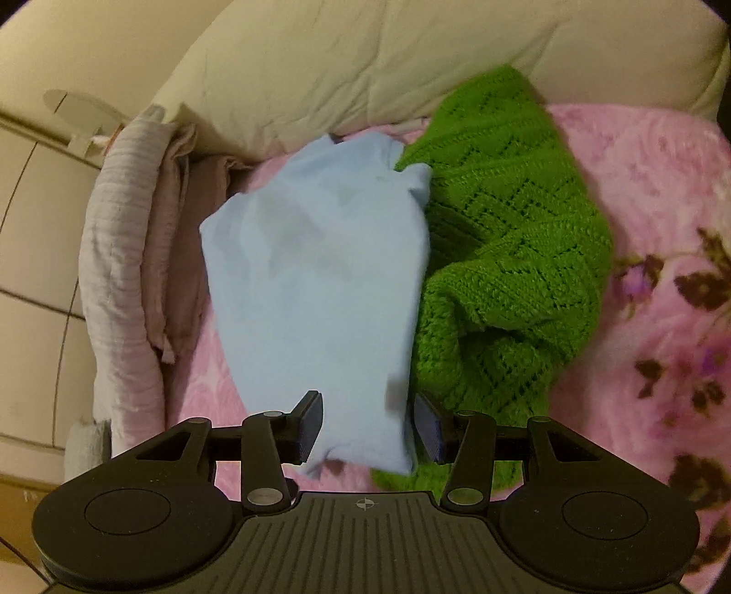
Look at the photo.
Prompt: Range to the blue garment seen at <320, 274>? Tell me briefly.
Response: Close to 14.5 inches.

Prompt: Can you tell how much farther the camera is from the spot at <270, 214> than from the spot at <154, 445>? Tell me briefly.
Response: 16.5 inches.

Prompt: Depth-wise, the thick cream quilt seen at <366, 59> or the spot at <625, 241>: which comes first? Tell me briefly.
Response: the spot at <625, 241>

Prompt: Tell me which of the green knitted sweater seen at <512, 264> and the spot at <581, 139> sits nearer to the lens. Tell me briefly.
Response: Going with the green knitted sweater seen at <512, 264>.

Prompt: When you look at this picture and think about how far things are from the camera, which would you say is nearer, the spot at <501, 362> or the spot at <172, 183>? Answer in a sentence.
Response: The spot at <501, 362> is closer.

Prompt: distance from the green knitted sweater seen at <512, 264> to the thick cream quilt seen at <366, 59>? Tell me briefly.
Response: Estimated: 11.9 inches.

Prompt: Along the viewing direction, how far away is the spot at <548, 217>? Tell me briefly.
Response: 7.9 inches, roughly.

